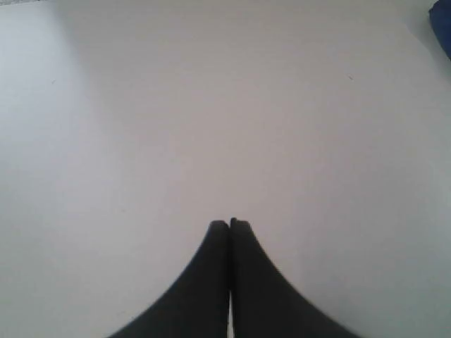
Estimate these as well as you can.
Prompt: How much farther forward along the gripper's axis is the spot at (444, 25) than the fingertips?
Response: 347 millimeters

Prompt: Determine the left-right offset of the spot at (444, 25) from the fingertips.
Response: 262 millimeters to the right

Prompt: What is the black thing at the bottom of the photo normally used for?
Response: Gripping and picking things up

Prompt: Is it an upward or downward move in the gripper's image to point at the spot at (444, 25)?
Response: up

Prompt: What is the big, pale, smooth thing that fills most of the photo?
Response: It is a plain flat surface, most likely a tabletop.

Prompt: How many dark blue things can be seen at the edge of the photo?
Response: One

